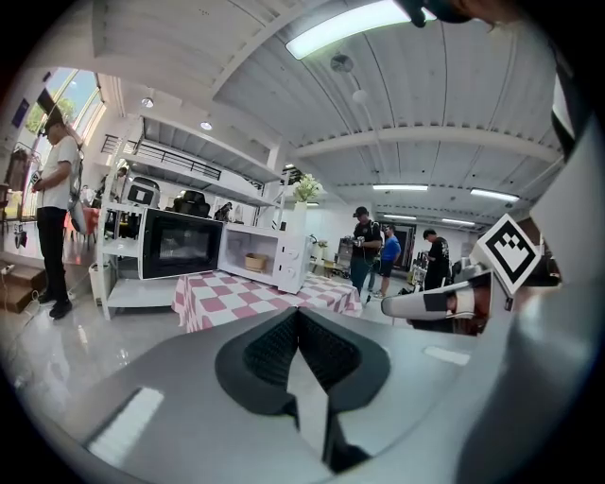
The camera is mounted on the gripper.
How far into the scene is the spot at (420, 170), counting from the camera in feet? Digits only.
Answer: 7.6
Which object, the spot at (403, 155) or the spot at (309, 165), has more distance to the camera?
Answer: spot at (309, 165)
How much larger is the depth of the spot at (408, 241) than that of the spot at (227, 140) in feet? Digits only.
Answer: 4.5
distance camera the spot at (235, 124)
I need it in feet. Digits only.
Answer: 5.7
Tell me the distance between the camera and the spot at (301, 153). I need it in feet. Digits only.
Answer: 8.6
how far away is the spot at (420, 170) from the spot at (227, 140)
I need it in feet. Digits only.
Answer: 17.0
